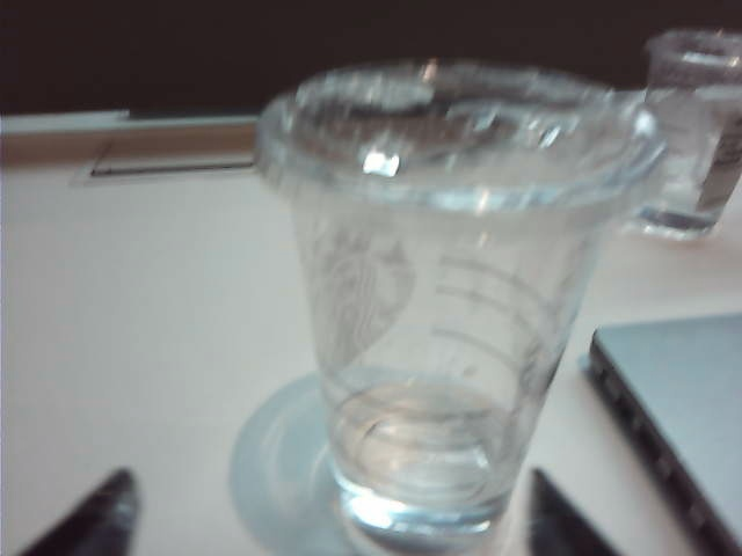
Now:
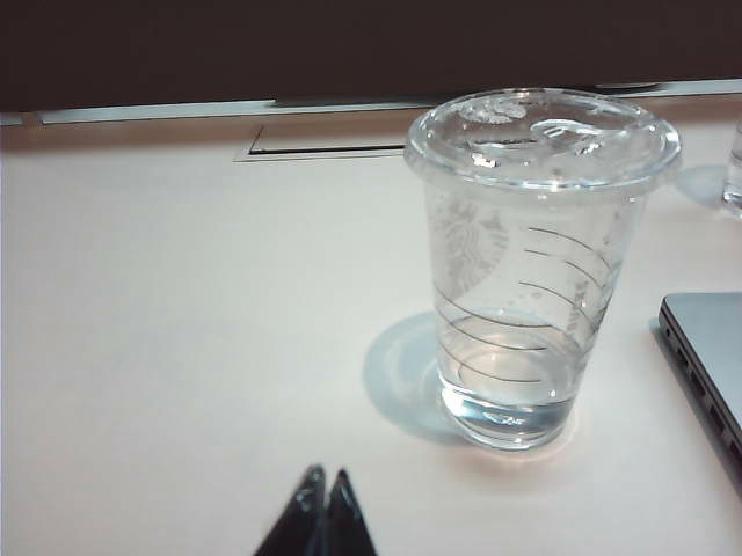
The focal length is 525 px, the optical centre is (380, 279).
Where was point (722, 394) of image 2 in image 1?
[686, 459]
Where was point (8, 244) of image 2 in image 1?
out of view
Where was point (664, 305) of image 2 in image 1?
[598, 341]
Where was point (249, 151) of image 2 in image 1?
[92, 172]
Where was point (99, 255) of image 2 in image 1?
out of view
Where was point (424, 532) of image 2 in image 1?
out of view
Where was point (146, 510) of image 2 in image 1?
out of view
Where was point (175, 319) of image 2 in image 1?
out of view
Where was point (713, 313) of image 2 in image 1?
[651, 349]
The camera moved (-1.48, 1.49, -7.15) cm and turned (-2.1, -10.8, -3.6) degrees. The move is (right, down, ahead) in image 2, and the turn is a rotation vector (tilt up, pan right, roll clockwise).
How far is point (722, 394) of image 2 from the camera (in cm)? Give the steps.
In image 1: (686, 459)
Lens distortion: small
Without the rotation = (686, 459) rotated by (2.1, 10.8, 3.6) degrees = (817, 486)
Shift in x = 817 - 722 = 95 px
Pixels from centre = 817 - 380 = 437 px
Depth = (focal length * move right - pixels from centre * move ahead) / shift = (525 * (-1.48) - 437 * (-7.15)) / 95 = (-777 - (-3124.55)) / 95 = 2347.55 / 95 = 24.7 cm
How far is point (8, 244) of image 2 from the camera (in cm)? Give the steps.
In image 1: out of view, so can't triangulate
Estimated depth: about 44.6 cm
